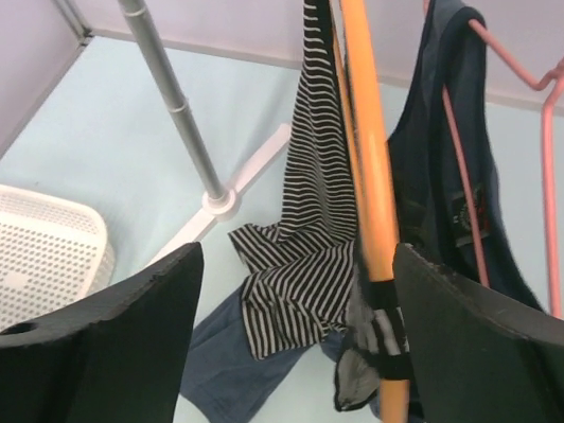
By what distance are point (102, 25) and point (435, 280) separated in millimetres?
1061

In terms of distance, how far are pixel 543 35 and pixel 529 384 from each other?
73.6 cm

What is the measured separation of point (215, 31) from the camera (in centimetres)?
84.8

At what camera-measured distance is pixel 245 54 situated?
0.863 m

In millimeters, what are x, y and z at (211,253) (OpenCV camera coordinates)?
(-110, 66, 659)

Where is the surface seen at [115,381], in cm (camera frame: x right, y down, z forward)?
(-3.3, 3.3, 8.3)

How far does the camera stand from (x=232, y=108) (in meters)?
0.793

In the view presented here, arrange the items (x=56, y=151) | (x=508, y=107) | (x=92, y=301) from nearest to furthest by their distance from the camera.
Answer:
(x=92, y=301) → (x=508, y=107) → (x=56, y=151)

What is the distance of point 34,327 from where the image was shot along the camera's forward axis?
7.7 cm

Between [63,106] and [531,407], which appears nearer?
[531,407]

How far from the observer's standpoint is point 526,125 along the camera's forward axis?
70.7cm

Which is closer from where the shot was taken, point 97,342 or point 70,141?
point 97,342

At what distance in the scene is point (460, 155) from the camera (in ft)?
0.910

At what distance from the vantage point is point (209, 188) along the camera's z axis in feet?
2.044

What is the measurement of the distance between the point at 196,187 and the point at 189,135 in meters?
0.224

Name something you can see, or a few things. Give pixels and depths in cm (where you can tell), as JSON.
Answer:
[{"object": "orange hanger", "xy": [364, 155]}, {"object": "navy T-shirt", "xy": [443, 134], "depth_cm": 30.0}, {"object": "pink hanger", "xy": [544, 155]}]

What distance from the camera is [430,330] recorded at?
105mm

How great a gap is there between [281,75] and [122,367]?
2.608 ft
